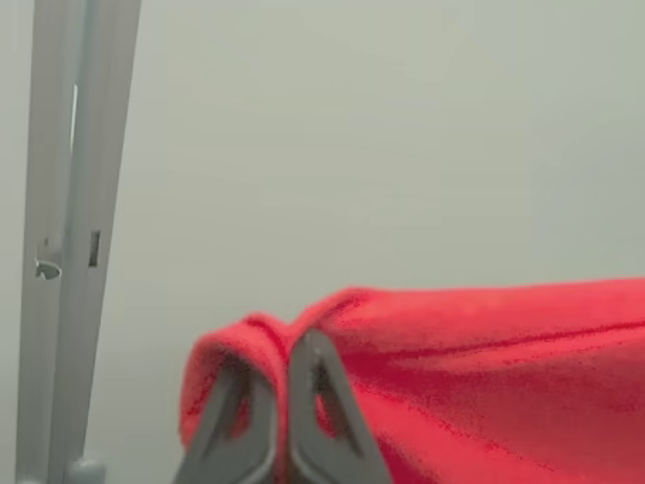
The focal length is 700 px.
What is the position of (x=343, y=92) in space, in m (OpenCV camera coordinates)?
(0.017, -0.127, 0.619)

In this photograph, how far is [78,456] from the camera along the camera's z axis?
641 mm

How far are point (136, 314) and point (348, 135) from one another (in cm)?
24.9

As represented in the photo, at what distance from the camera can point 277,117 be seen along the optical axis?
0.593 m

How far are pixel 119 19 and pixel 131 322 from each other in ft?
0.850

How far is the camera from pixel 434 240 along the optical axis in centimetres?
78.2

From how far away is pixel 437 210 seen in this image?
29.92 inches

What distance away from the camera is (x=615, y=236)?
999 mm

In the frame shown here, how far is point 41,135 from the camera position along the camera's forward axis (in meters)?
0.484

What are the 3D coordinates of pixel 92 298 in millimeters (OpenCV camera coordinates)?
(-194, 47, 572)

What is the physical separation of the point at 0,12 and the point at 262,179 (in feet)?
0.828

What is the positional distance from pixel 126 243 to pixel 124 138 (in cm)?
9.1

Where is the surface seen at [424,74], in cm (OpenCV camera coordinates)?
(9.1, -15.1, 66.1)

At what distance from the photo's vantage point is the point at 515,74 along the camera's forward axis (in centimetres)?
72.7

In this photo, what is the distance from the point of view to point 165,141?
1.786 ft

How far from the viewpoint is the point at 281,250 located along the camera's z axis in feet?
2.187
